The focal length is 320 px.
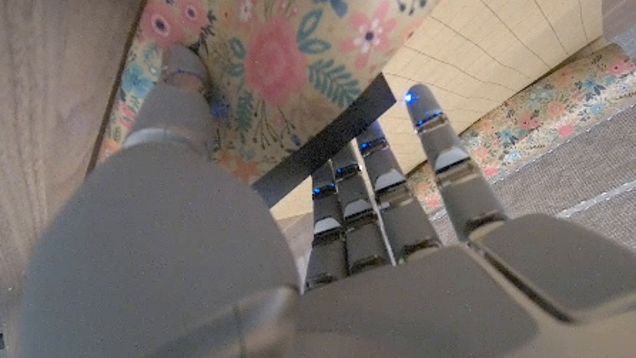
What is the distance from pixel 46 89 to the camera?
13.9 centimetres

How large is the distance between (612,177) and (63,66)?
72.6 cm

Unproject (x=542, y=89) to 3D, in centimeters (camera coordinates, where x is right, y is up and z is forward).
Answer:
(33.7, 12.4, 49.1)

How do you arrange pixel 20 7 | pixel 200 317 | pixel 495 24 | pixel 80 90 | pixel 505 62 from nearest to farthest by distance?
pixel 200 317 → pixel 20 7 → pixel 80 90 → pixel 495 24 → pixel 505 62

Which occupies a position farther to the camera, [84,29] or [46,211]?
[46,211]

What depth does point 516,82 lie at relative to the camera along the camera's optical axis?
463 millimetres

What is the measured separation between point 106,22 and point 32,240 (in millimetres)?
197

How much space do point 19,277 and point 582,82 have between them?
0.704m

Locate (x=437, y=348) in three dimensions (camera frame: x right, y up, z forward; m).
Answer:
(0.021, -0.028, 0.056)

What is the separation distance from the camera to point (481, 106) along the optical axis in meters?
0.490

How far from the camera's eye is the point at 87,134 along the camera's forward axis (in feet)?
0.564

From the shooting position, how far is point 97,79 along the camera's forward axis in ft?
0.481

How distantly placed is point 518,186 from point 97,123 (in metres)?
0.693

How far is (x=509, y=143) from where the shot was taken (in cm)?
52.9

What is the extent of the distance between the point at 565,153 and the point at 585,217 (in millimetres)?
108

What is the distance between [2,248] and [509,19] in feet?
1.458

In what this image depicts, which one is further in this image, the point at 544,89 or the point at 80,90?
the point at 544,89

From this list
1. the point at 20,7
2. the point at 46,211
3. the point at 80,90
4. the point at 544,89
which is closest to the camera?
the point at 20,7

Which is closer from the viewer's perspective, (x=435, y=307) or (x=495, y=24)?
(x=435, y=307)

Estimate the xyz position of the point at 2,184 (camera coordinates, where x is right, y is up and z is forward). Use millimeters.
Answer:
(-177, -3, 173)

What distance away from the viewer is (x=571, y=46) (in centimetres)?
43.8

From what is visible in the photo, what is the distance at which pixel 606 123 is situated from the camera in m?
0.544

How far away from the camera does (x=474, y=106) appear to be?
1.547ft
